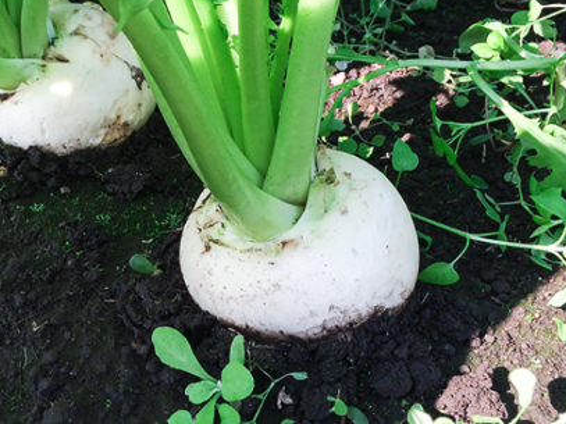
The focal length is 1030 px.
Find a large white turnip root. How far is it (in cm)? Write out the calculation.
Pixel: (309, 257)
Edges: (189, 288), (415, 230)
Apparent span = √((415 − 189)² + (288 − 230)²) = 233 px
Actual span ≈ 10.1 cm
Depth = focal length × actual span ÷ apparent span = 1030 × 10.1 ÷ 233 = 44.6 cm
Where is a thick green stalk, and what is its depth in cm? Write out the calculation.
Pixel: (207, 135)
Edges: (135, 15), (271, 238)
Apparent span = √((271 − 135)² + (238 − 15)²) = 261 px
Actual span ≈ 10.2 cm
Depth = focal length × actual span ÷ apparent span = 1030 × 10.2 ÷ 261 = 40.3 cm
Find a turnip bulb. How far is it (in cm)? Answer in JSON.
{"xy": [71, 89], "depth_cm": 55.7}
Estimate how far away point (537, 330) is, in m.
0.460
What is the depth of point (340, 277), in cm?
44.0
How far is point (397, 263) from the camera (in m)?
0.448
